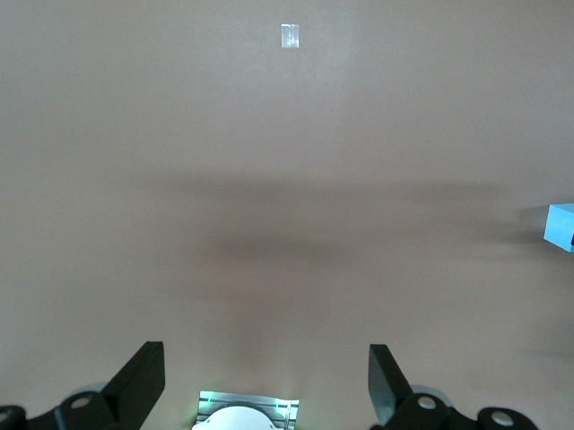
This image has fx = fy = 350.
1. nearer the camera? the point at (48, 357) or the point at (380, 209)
point at (380, 209)
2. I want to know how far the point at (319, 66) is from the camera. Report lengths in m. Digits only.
0.486
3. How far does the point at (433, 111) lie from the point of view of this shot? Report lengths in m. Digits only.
0.508
